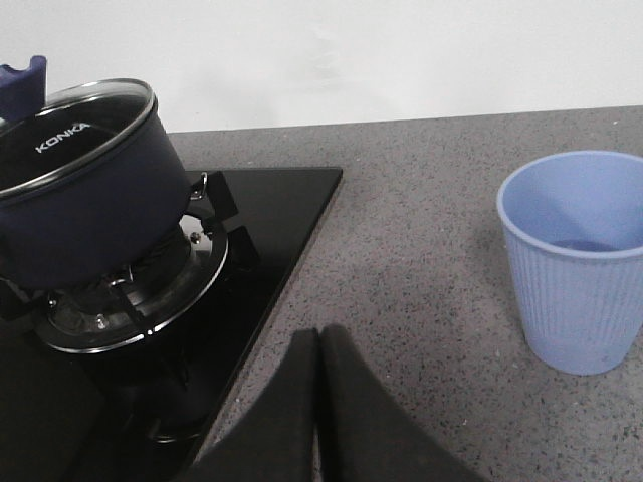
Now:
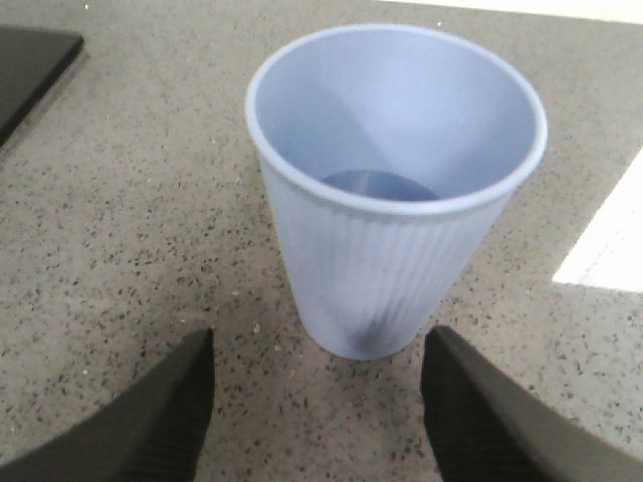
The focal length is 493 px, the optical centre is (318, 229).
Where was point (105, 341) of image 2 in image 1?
[397, 358]
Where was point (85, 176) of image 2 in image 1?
[362, 258]
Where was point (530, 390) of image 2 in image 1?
out of view
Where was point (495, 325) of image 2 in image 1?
out of view
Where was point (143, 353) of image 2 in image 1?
[422, 366]
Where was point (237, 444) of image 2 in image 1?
[497, 423]
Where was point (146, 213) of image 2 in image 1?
[405, 279]
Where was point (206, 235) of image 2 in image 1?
[449, 292]
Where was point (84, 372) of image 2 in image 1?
[388, 376]
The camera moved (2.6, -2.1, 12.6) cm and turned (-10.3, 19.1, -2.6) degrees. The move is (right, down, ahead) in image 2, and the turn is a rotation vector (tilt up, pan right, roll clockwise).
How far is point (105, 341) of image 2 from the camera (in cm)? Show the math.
Match in image 1: (397, 358)
Lens distortion: small
Corrected for the turn = (397, 358) rotated by (10.3, -19.1, 2.6) degrees = (227, 266)
Disparity in x = 227 - 105 = 122 px
Pixels from centre = 227 - 318 = -91 px
Depth = (focal length × move right - pixels from centre × move ahead) / disparity = (493 × 2.6 - (-91) × 12.6) / 122 = (1281.8 - (-1146.6)) / 122 = 2428.4 / 122 = 19.9 cm
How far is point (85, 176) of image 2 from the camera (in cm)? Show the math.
Match in image 1: (362, 258)
Lens distortion: small
Corrected for the turn = (362, 258) rotated by (10.3, -19.1, 2.6) degrees = (195, 166)
Disparity in x = 195 - 85 = 110 px
Pixels from centre = 195 - 318 = -123 px
Depth = (focal length × move right - pixels from centre × move ahead) / disparity = (493 × 2.6 - (-123) × 12.6) / 110 = (1281.8 - (-1549.8)) / 110 = 2831.6 / 110 = 25.7 cm
